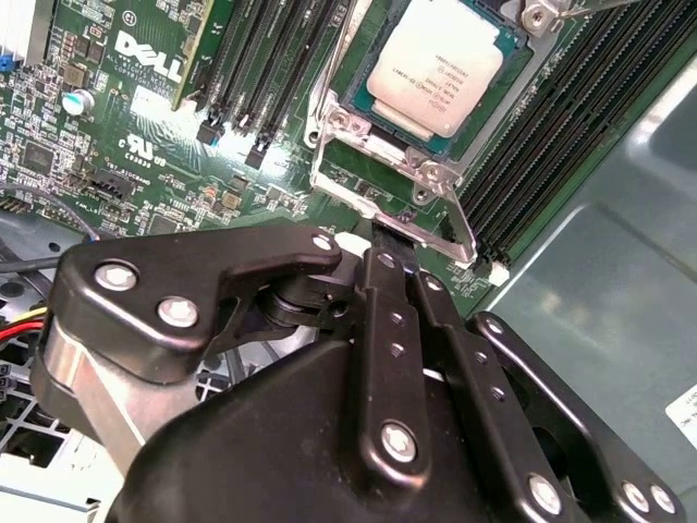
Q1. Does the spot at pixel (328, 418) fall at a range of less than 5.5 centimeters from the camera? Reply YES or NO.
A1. NO.

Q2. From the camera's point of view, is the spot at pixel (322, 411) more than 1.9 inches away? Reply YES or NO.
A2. YES.

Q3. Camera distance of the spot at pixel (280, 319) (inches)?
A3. Approx. 4.3 inches.

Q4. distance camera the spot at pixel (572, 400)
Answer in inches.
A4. Approx. 4.0 inches.

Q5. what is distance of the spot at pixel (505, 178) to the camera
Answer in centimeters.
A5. Approx. 19.4 centimeters.

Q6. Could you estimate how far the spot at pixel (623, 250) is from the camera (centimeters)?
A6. Approx. 16.8 centimeters.

